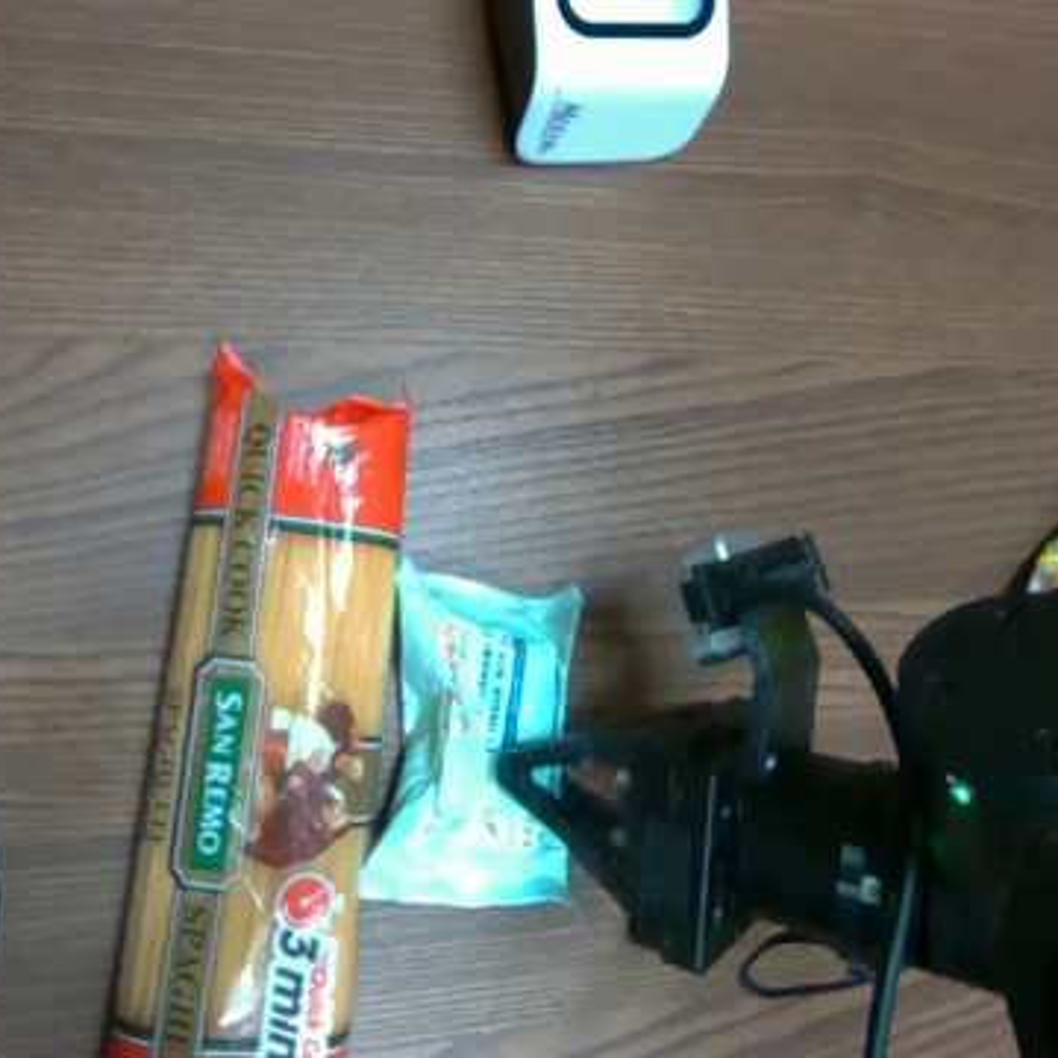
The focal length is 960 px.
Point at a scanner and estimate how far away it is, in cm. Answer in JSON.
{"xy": [612, 69], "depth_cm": 39.3}
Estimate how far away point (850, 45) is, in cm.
50.4
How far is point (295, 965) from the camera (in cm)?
33.0
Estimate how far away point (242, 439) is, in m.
0.369
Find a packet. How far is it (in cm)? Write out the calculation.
Location: (477, 736)
Edges: (461, 906), (502, 589)
Span in pixels = √((502 − 461)² + (906 − 589)²) = 320 px
True span ≈ 12.6 cm
Distance from the camera = focal length × true span / span in pixels = 960 × 12.6 / 320 = 37.8 cm
